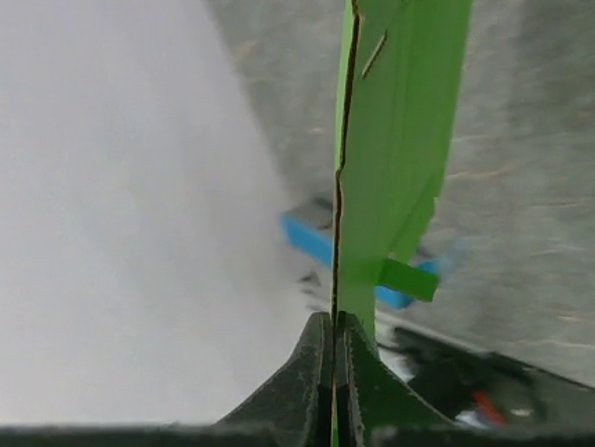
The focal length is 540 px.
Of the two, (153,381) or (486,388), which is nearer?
(486,388)

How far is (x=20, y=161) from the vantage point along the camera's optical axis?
2.044 feet

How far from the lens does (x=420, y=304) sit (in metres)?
0.552

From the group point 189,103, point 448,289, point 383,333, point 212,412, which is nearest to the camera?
point 448,289

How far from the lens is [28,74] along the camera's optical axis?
24.32 inches

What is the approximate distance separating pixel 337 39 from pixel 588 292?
28.0cm

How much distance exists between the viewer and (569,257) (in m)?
0.359

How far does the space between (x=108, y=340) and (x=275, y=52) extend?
0.404 meters

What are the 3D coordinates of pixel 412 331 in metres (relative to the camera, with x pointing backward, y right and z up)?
(-0.590, 0.128, -0.120)

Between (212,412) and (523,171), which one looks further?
(212,412)

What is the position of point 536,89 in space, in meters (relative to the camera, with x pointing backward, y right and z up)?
(-0.321, 0.144, 0.081)

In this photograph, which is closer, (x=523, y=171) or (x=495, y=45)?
(x=495, y=45)

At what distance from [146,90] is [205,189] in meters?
0.138

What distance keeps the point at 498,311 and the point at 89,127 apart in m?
0.494

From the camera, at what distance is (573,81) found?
29.7 centimetres

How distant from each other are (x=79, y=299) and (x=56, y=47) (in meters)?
0.286

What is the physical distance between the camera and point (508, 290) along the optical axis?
428 mm

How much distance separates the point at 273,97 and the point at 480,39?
0.299 m

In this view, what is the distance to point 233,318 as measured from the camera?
2.510 feet

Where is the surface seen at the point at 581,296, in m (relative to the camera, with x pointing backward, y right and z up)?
(-0.365, 0.201, -0.051)

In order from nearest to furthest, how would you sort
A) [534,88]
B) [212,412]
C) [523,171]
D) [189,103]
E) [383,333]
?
[534,88]
[523,171]
[383,333]
[189,103]
[212,412]

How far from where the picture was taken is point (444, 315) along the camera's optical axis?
527 mm

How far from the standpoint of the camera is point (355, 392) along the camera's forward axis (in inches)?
3.38
